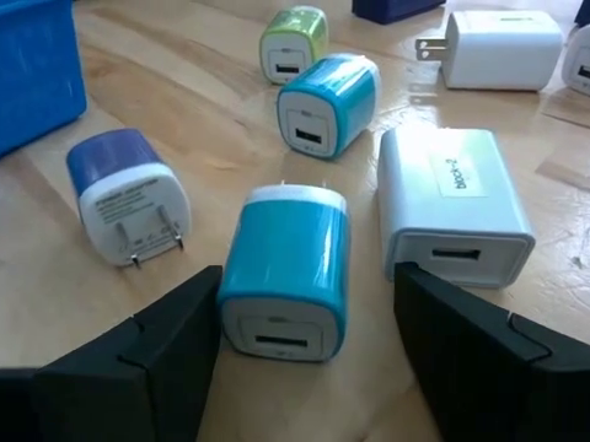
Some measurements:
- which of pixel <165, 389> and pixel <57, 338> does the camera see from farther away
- Pixel <57, 338>
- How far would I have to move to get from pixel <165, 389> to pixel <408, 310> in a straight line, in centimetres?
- 5.8 cm
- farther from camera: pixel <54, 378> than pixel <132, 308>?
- No
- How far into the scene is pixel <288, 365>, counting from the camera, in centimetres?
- 10.1 cm
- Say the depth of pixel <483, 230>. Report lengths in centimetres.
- 10.0 cm
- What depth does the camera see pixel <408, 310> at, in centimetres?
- 9.7 cm
